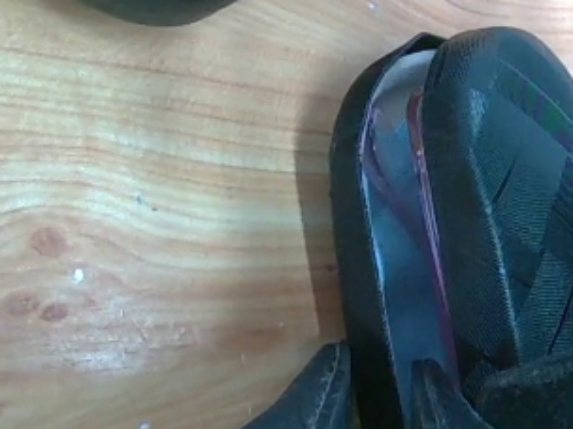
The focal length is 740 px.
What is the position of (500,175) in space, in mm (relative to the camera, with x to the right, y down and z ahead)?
(35, -6, 117)

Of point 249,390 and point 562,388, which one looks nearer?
point 562,388

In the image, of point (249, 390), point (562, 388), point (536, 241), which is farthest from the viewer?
point (249, 390)

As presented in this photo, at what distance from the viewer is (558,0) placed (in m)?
0.20

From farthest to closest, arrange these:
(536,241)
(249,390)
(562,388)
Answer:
(249,390) > (536,241) > (562,388)

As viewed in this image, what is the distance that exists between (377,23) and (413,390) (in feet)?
0.27

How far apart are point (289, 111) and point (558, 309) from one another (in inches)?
2.60

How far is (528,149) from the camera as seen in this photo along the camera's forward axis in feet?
0.41

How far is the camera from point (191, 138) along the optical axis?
14.1 cm

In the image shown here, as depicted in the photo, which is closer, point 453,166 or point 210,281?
point 453,166

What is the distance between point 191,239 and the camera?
0.454ft

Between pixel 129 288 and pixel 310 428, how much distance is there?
47mm

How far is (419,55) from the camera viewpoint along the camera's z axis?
135mm

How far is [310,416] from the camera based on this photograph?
0.10m

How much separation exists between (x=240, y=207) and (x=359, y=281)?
30 mm

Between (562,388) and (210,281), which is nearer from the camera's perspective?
(562,388)

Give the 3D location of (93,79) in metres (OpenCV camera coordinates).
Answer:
(-0.032, -0.023, 0.133)

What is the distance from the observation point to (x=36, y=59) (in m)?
0.13

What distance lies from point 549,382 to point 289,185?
6.8cm

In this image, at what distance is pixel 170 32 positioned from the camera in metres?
0.14

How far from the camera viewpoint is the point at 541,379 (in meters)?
0.10

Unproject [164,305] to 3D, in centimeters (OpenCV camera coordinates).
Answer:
(-2.1, 1.7, 13.5)

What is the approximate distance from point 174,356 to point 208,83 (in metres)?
0.05
